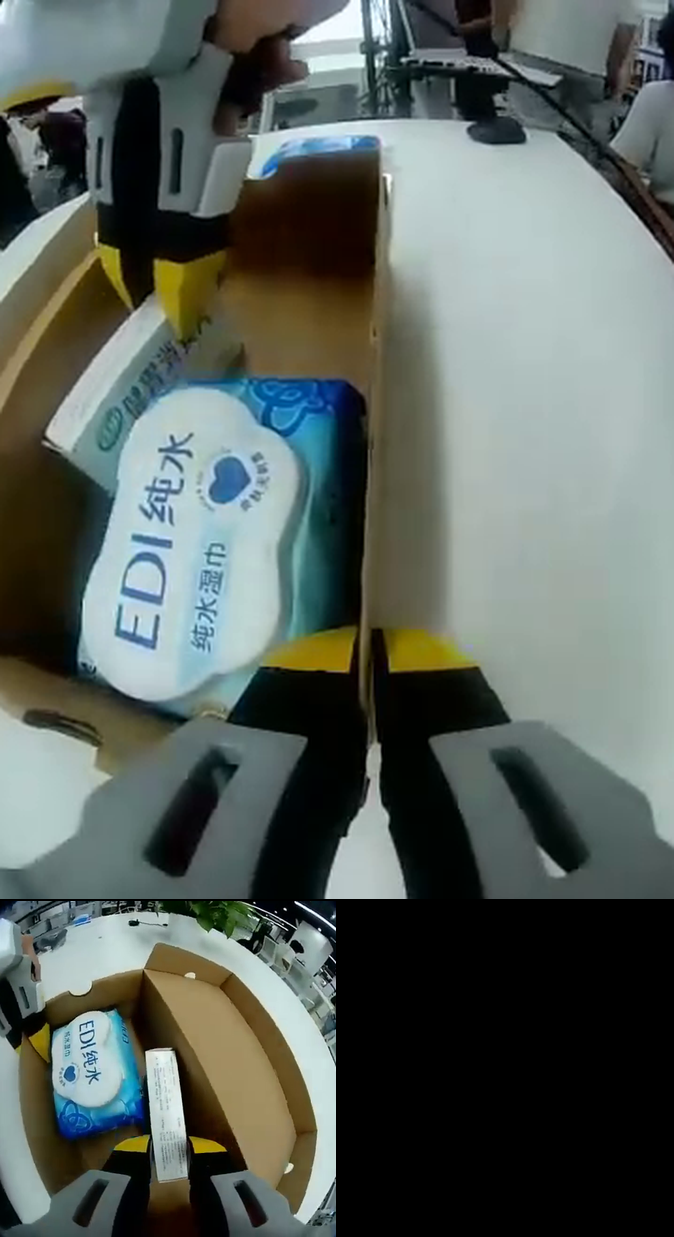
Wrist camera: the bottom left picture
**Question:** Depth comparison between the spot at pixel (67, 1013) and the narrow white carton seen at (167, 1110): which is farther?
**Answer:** spot at pixel (67, 1013)

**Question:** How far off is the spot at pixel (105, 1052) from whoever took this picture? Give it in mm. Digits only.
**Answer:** 129

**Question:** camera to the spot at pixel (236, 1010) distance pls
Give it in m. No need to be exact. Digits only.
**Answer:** 0.21

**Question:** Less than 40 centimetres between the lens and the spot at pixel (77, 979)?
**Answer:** Yes.

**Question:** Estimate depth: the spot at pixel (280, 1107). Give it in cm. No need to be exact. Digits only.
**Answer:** 15

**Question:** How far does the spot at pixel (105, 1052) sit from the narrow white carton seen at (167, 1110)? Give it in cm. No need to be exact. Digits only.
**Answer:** 8

